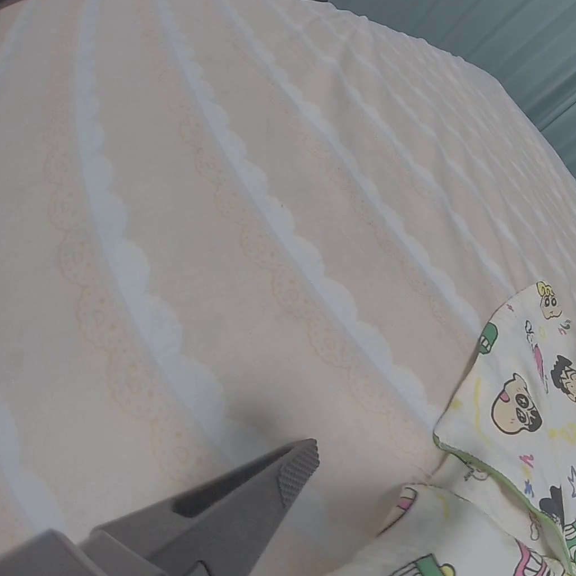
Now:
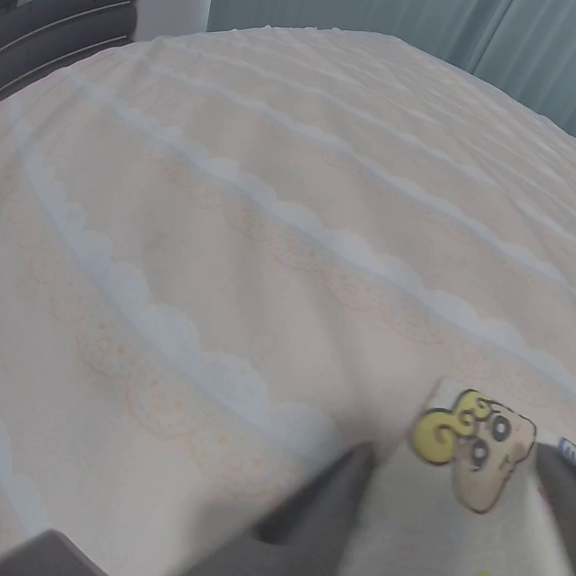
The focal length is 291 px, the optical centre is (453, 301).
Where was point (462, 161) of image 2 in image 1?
[535, 207]
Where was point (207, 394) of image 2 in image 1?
[473, 247]
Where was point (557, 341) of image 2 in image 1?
[560, 299]
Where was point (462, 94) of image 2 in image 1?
[535, 156]
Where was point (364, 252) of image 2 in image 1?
[506, 231]
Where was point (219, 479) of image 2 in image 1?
[478, 270]
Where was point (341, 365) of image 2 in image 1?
[503, 261]
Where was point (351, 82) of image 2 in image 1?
[485, 129]
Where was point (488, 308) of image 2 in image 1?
[540, 272]
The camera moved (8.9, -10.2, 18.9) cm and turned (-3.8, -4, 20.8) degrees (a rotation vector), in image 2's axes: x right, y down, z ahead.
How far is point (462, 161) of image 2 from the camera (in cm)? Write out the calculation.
Match in image 1: (535, 207)
Lens distortion: too large to triangulate
Depth by eye ≈ 25.5 cm
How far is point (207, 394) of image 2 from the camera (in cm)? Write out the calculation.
Match in image 1: (473, 247)
Lens distortion: too large to triangulate
Depth by eye ≈ 7.0 cm
